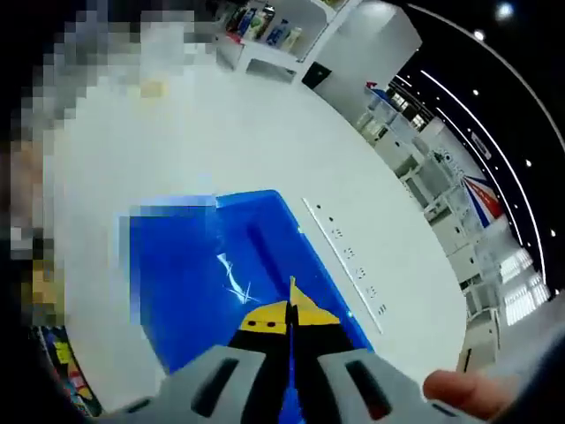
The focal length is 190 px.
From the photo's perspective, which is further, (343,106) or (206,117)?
(343,106)

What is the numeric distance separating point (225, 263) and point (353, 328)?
0.159 metres

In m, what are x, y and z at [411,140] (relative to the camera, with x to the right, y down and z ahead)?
(1.479, -0.890, 1.847)

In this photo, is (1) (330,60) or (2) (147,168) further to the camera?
(1) (330,60)

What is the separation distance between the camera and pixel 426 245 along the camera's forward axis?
0.519m

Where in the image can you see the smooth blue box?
(194, 265)

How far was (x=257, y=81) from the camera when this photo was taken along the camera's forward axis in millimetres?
650

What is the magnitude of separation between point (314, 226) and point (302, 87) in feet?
3.228

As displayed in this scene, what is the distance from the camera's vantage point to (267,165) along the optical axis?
0.345m

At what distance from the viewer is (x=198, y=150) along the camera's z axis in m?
0.286

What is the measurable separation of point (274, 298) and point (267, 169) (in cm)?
22.9

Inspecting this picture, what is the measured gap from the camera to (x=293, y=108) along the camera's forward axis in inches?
23.94

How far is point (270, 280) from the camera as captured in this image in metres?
0.218

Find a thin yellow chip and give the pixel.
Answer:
(294, 296)

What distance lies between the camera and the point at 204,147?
0.978 feet

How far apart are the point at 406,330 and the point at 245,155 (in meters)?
0.475

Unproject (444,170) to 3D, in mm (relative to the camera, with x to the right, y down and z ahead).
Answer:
(1561, -437, 1408)

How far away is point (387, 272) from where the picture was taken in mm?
336

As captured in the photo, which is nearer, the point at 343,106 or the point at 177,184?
the point at 177,184
